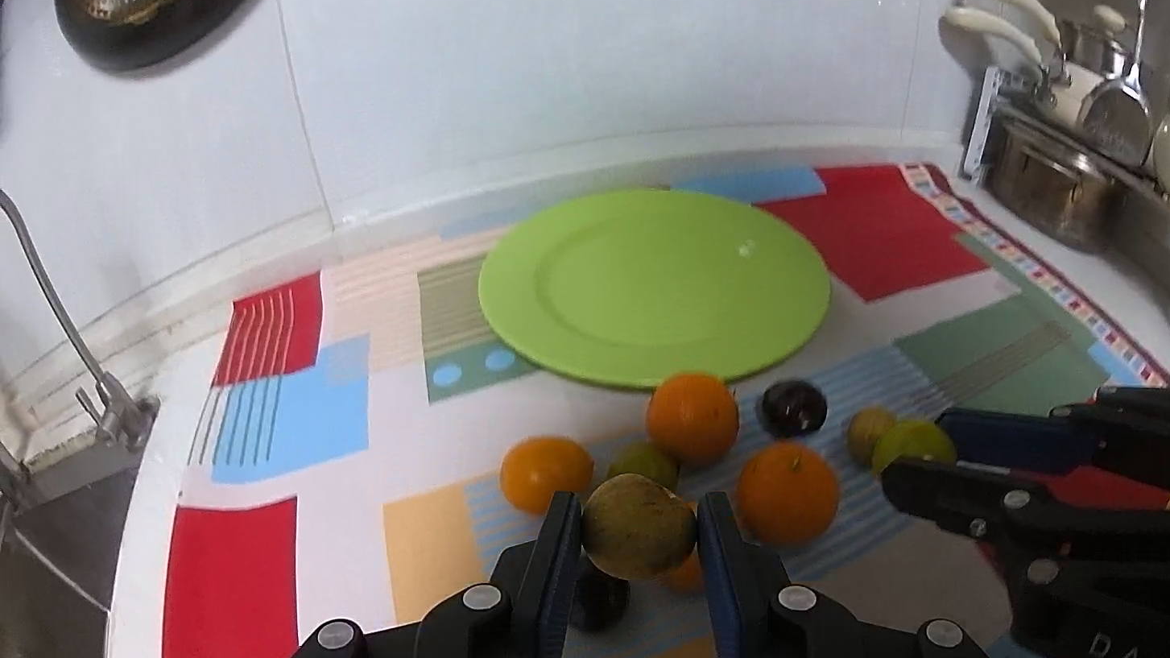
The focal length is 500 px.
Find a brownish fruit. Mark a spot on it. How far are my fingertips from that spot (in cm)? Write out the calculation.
Where the fingertips would meet: at (637, 509), depth ~ 13.1 cm
Brownish fruit: at (638, 524), depth ~ 10.8 cm
Ahead = object depth - fingertip depth = 10.8 - 13.1 = -2.3 cm
Right of the fingertips ~ 0.0 cm
Down from the fingertips ~ -0.2 cm
Distance = sqrt(ahead**2 + right**2 + down**2) = sqrt((-2.3)**2 + 0.0**2 + (-0.2)**2) = 2.3 cm
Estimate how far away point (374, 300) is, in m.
0.315
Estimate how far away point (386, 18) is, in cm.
23.8
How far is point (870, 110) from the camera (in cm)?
43.6
